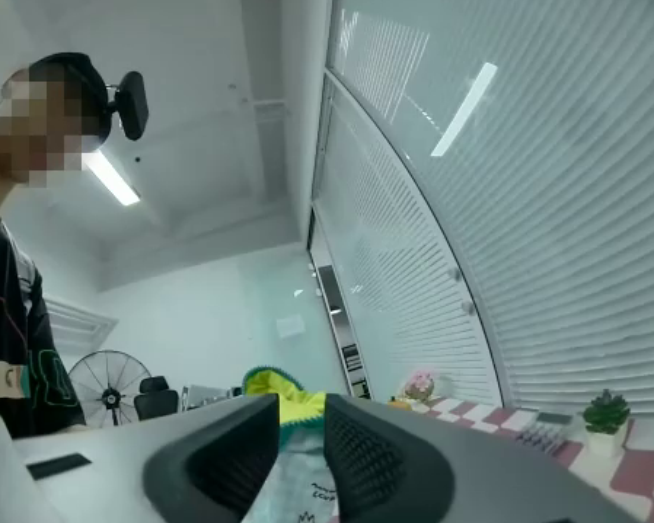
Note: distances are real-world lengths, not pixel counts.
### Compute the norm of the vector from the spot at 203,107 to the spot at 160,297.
225 cm.

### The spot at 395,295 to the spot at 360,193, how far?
52 cm.

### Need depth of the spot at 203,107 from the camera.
176 cm.

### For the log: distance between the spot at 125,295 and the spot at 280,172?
270 cm.

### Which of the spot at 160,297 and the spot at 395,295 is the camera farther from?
The spot at 160,297.

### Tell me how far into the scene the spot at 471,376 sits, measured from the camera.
55 cm.

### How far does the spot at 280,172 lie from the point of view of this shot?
291 cm.

